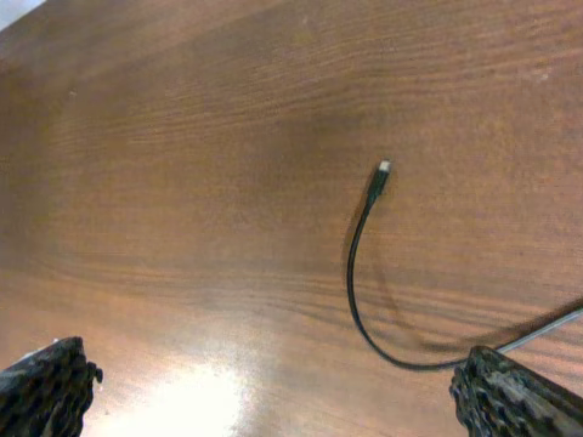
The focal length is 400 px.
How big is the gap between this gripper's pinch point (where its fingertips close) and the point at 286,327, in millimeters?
239

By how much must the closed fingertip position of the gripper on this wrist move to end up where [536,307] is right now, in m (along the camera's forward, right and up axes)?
(0.138, 0.146, -0.017)

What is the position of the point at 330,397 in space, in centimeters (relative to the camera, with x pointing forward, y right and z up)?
(30.2, 3.0, -13.7)

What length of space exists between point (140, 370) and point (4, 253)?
0.397 m

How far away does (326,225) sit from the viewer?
0.311 metres

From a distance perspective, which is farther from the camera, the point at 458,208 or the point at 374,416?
the point at 374,416

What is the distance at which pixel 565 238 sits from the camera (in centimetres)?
22.7

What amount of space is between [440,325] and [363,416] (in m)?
0.090

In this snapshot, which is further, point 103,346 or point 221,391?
point 103,346

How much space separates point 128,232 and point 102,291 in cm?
8.8

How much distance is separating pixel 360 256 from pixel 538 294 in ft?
0.369

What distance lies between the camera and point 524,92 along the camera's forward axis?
0.791ft

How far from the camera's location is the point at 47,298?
553 millimetres

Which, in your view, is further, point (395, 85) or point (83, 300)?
point (83, 300)

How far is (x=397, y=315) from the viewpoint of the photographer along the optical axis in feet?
0.910

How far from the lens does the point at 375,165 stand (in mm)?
291

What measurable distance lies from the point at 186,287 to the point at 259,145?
0.531 feet

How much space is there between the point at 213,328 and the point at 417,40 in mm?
297

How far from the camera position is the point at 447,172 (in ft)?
0.863

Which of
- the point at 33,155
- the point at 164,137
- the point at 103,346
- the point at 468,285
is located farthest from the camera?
the point at 33,155

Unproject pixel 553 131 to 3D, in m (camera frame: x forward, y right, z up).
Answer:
(0.232, 0.152, 0.051)

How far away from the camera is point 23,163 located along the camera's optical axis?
617 mm

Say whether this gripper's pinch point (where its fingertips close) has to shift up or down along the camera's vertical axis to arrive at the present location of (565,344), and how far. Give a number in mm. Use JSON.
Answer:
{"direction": "down", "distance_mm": 36}

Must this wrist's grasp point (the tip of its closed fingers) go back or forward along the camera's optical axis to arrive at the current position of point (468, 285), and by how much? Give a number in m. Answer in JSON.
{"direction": "forward", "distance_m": 0.158}

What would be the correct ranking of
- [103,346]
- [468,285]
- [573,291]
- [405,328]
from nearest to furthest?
[573,291] < [468,285] < [405,328] < [103,346]

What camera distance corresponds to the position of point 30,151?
60.5 cm

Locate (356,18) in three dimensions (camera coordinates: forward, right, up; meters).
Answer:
(0.305, 0.050, 0.155)
